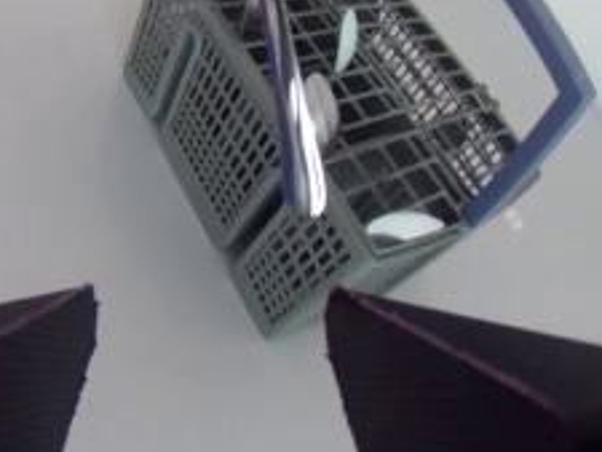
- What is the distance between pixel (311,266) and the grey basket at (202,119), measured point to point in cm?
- Going straight from pixel (311,266) to the grey basket at (202,119) covers 10.4 centimetres.
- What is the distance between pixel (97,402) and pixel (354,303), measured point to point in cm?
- Going straight from pixel (97,402) to pixel (354,303) covers 22.6 centimetres.
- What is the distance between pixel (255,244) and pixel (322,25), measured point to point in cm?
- Going straight from pixel (255,244) to pixel (322,25) covers 12.3 centimetres.
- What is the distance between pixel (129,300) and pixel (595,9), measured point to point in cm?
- Going straight from pixel (129,300) to pixel (595,9) covers 61.6 centimetres.
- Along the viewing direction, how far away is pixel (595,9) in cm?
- Along the camera's viewing axis, pixel (595,9) is 63.2 centimetres out.
